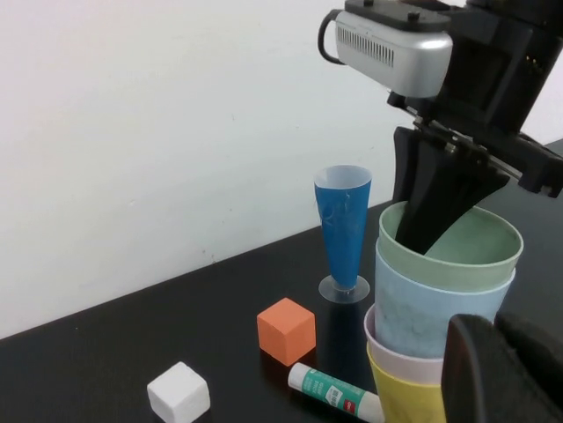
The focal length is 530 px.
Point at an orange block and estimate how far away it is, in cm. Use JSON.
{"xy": [286, 325], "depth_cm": 45.0}
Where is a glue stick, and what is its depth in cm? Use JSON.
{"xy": [339, 394], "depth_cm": 40.1}
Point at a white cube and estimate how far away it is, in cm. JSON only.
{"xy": [179, 394], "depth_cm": 40.6}
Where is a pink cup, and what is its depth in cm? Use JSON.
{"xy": [411, 369], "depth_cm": 29.1}
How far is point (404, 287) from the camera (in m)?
0.272
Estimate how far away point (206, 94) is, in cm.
56.0
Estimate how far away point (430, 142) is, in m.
0.269
